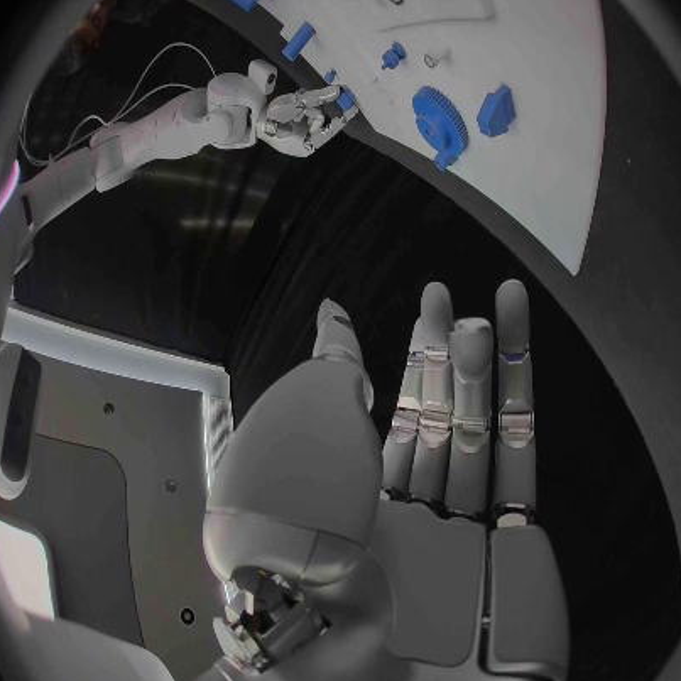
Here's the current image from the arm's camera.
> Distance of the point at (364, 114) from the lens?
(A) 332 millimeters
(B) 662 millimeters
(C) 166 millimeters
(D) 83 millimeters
A
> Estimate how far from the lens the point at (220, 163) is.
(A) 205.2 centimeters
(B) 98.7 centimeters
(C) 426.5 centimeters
B
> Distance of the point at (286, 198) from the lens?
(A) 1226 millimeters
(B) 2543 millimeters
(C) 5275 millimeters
A
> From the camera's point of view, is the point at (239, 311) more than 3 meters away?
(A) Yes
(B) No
B
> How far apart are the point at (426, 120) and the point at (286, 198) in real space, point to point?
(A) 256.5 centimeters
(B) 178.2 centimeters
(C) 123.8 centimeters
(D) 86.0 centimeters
C
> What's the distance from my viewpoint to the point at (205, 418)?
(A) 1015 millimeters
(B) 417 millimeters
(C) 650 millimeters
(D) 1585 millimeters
D
